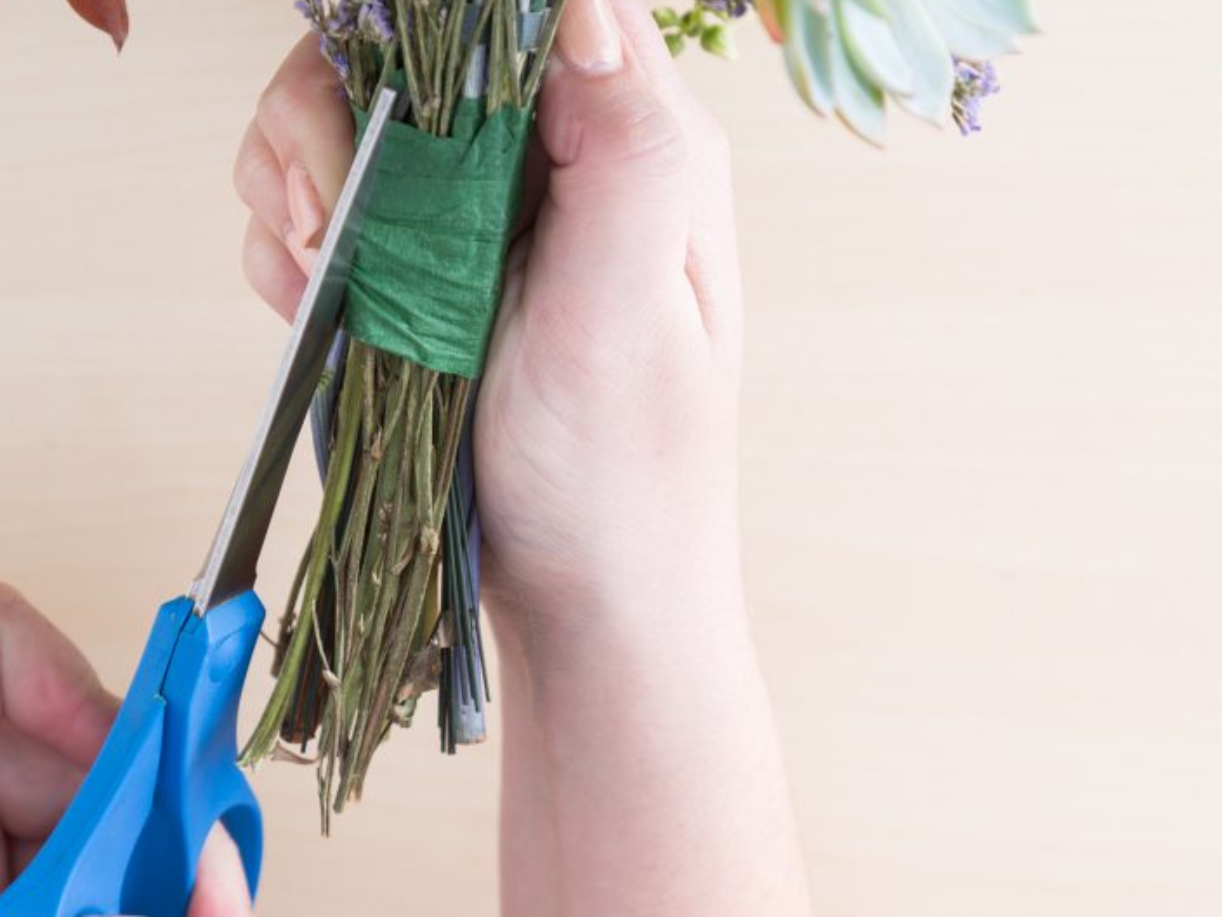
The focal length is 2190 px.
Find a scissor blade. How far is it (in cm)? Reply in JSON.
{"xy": [290, 384], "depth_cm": 45.5}
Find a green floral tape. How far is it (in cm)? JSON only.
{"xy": [440, 238], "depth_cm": 44.3}
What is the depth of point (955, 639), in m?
0.593
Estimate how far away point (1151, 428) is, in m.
0.583
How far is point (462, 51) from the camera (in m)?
0.424
